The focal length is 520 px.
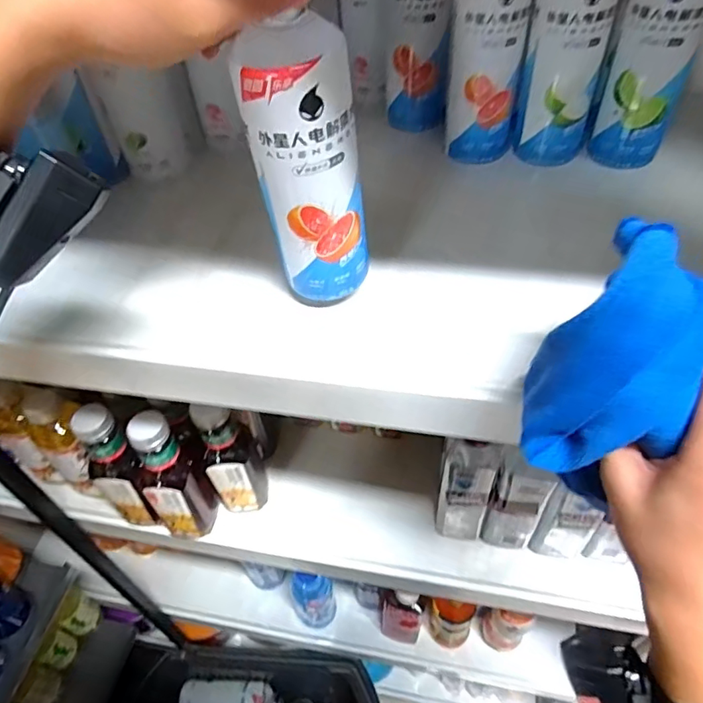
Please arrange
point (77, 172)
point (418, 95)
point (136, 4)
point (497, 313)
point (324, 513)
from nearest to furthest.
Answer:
point (136, 4) < point (77, 172) < point (497, 313) < point (418, 95) < point (324, 513)

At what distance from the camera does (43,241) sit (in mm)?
248

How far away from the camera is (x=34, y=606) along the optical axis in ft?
2.510

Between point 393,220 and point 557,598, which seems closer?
point 393,220

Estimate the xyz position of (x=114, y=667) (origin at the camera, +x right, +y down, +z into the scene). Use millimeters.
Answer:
(-444, 593, 970)

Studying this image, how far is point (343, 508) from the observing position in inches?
27.45

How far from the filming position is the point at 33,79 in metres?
0.219

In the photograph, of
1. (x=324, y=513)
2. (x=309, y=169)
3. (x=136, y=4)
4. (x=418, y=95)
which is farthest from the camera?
(x=324, y=513)

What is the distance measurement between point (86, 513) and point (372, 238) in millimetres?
537

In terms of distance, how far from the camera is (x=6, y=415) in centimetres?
62.3

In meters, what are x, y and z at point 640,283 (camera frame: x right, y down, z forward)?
(0.125, -0.030, 0.229)

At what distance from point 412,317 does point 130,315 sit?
0.233m

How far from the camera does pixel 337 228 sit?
0.350m

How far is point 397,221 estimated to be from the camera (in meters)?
0.480

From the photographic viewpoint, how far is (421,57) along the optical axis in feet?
1.812

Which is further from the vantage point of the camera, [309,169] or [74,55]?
[309,169]

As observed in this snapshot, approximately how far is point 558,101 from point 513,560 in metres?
0.500

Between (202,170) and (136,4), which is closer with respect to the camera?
(136,4)

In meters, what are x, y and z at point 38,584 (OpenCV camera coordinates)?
(-0.481, 0.357, 0.792)

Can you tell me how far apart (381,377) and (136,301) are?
215mm

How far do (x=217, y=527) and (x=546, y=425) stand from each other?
1.709 feet

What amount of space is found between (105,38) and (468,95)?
14.88 inches

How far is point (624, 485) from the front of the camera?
0.273 metres
